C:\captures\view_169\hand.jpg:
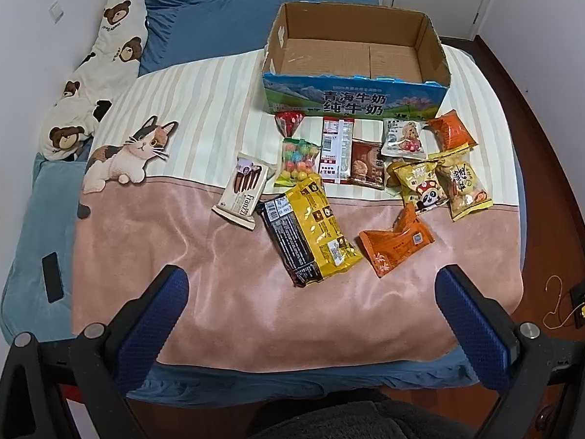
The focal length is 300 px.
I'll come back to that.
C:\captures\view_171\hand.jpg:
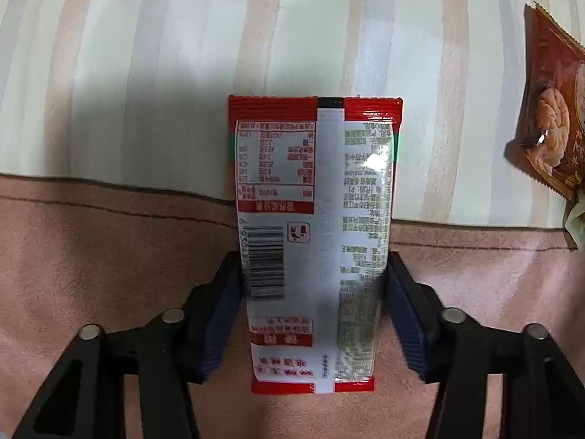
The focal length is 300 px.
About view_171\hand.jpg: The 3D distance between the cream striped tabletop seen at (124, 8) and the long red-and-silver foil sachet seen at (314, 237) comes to 11.7 centimeters.
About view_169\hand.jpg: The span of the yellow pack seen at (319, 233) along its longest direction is 15.2 centimeters.
